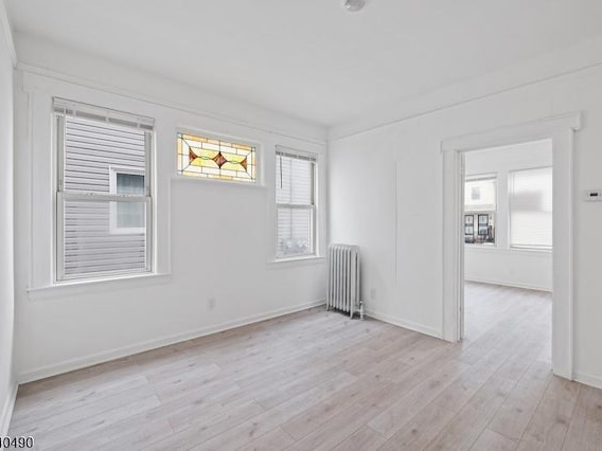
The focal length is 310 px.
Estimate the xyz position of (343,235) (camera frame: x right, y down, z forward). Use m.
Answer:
(0.63, 0.15, 4.41)

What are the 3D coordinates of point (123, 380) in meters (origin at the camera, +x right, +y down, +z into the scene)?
(-1.42, 1.25, 2.53)

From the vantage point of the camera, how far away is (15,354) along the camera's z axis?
8.10 ft

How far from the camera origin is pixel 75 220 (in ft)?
9.22

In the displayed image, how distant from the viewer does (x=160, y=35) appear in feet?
8.06

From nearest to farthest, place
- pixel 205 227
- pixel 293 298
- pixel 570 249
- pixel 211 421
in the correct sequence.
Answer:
pixel 211 421
pixel 570 249
pixel 205 227
pixel 293 298

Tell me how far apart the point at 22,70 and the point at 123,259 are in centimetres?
171

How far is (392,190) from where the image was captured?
12.3 ft

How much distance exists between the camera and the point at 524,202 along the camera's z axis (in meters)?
5.73

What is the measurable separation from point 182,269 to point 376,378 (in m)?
2.19

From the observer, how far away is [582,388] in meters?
2.26

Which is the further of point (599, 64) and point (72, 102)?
point (72, 102)

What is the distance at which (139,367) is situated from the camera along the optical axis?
274 cm

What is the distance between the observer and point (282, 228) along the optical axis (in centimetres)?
430

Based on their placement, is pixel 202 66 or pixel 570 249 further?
pixel 202 66

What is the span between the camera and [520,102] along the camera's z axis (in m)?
2.67

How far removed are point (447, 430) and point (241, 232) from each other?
109 inches

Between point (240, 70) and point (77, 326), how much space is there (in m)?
2.72

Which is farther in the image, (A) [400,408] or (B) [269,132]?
(B) [269,132]

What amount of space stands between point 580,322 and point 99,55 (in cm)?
464

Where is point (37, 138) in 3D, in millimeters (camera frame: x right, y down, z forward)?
(-2100, -700, 2556)

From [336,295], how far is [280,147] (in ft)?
7.14

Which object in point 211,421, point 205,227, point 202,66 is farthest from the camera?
point 205,227
